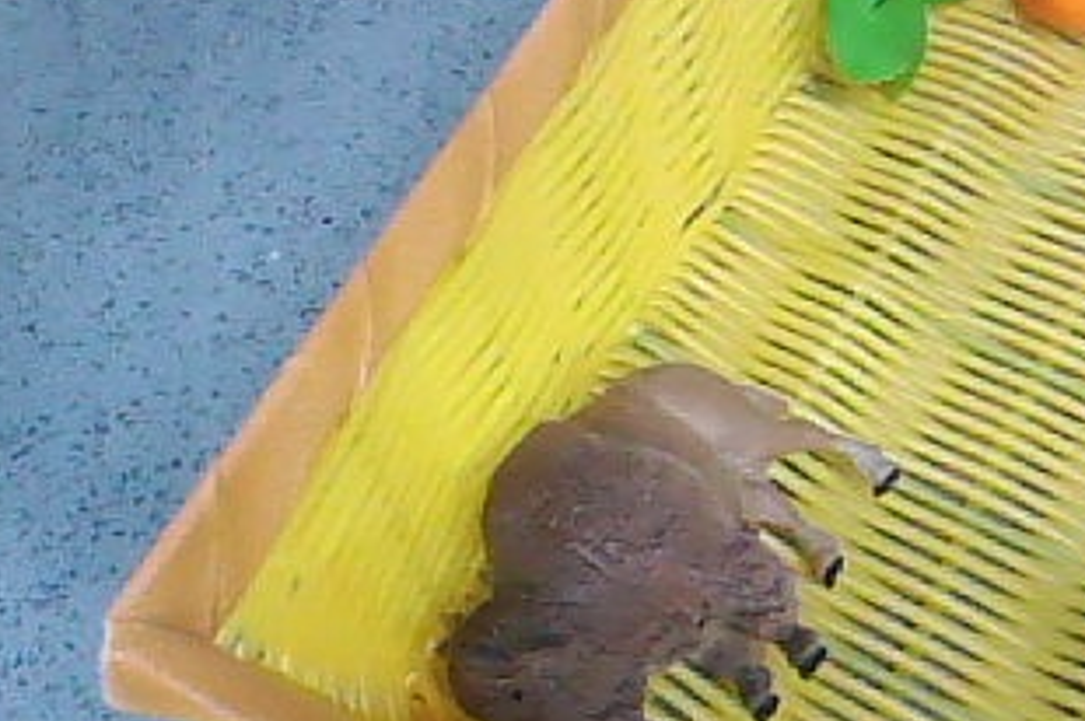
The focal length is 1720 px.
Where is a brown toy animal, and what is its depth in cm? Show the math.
Position in the image: (631, 565)
Edges: (488, 505), (821, 642)
Span in pixels = √((821 - 488)² + (642 - 505)²) = 360 px
Real span ≈ 6.0 cm
Depth = focal length · real span / span in pixels = 1720 · 6.0 / 360 = 28.7 cm
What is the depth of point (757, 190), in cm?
36.6
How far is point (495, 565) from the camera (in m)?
0.28
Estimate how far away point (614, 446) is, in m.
0.29
